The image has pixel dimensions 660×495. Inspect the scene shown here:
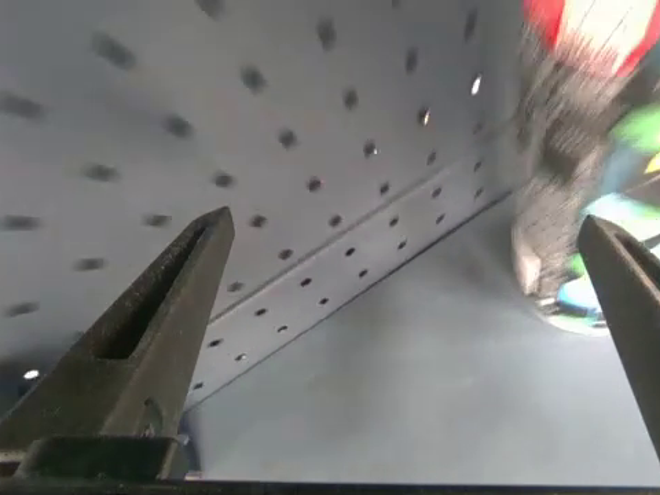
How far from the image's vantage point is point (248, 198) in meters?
0.159

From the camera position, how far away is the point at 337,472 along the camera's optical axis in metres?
0.193

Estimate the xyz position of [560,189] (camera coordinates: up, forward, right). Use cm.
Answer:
(1.7, 12.6, 6.8)

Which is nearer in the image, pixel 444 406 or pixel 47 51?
pixel 47 51

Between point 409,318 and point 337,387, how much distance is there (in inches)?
1.90

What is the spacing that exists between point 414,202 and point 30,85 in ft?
0.490

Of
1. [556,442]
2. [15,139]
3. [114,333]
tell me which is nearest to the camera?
[114,333]

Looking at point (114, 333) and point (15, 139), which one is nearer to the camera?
point (114, 333)

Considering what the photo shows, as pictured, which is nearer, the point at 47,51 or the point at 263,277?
the point at 47,51

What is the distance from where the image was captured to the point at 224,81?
0.414 ft

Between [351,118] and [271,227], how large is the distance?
0.165 feet

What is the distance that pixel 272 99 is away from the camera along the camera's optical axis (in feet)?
0.450

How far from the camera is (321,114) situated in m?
0.150

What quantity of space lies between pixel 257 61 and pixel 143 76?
0.030 m

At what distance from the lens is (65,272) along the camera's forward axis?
14.3 centimetres

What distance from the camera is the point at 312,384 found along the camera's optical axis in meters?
0.219

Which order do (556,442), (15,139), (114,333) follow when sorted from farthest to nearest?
(556,442) > (15,139) > (114,333)

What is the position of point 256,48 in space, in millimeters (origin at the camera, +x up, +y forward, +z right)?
(54, 124, -20)

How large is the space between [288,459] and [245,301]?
75 millimetres

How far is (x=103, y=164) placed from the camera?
126 millimetres

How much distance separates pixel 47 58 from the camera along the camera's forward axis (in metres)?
0.104

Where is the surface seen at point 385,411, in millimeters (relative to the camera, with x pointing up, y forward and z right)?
(-75, 201, 26)

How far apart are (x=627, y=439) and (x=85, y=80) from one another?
0.725 feet
